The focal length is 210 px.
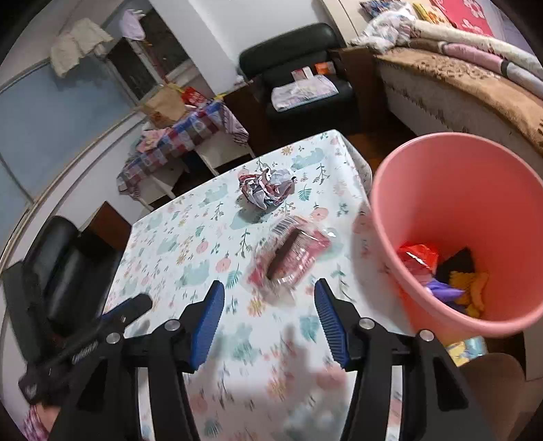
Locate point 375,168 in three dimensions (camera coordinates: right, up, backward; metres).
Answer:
(0.511, 0.259, -0.931)

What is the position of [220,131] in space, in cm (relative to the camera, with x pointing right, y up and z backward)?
(-33.7, 60.2, -130.1)

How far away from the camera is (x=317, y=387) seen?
11.9 cm

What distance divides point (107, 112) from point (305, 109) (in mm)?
1999

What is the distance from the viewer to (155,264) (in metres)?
0.334

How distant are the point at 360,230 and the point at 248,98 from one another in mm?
1170

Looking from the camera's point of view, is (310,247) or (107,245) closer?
(310,247)

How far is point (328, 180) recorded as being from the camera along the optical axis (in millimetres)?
265

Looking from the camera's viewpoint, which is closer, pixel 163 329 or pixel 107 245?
pixel 163 329

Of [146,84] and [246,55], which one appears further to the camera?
[146,84]

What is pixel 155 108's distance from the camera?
1371mm

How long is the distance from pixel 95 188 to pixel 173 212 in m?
1.669

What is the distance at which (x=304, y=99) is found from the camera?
1.028 metres

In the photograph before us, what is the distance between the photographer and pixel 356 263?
0.175m

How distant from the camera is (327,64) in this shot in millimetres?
1150

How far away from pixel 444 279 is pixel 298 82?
1.388 m

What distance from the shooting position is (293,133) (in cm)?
121.4
